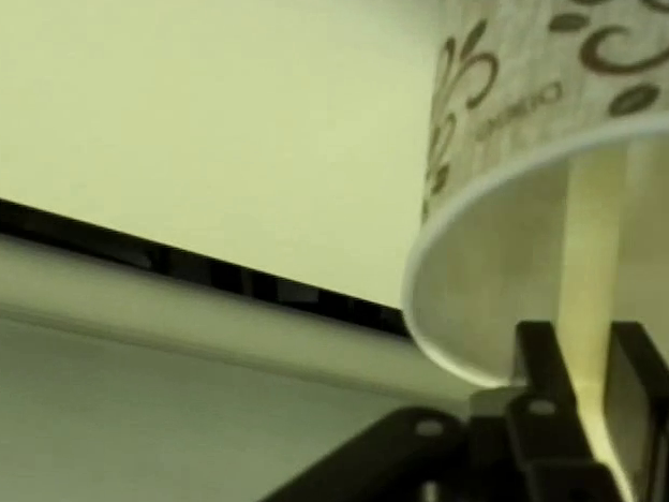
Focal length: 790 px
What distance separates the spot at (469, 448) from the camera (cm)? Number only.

12.0

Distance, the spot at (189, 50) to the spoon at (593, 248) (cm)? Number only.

14.5

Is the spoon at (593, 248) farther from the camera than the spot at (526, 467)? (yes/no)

yes

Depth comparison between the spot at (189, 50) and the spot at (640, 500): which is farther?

spot at (189, 50)

